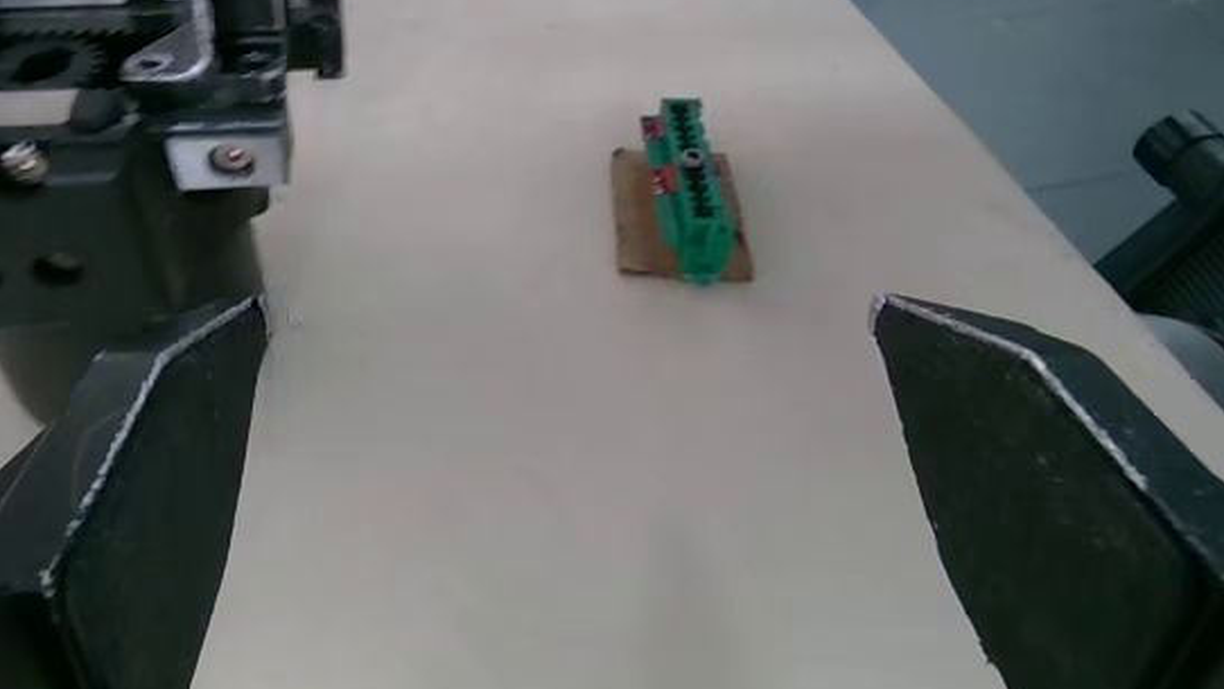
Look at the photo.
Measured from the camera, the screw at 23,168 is 107 mm away.
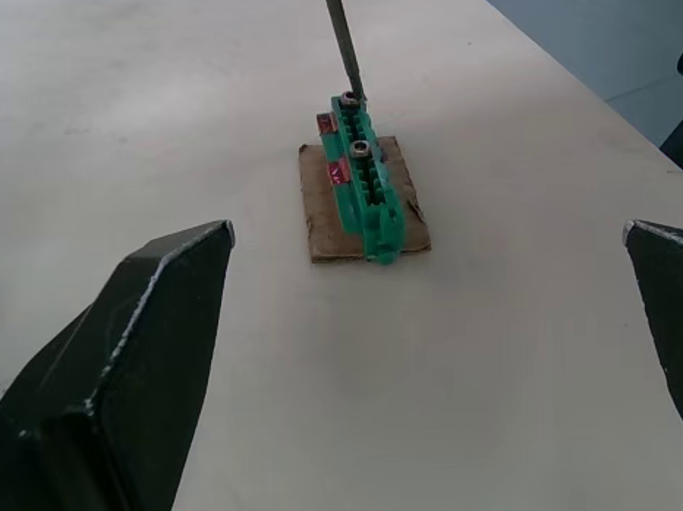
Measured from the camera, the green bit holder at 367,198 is 131 mm away.
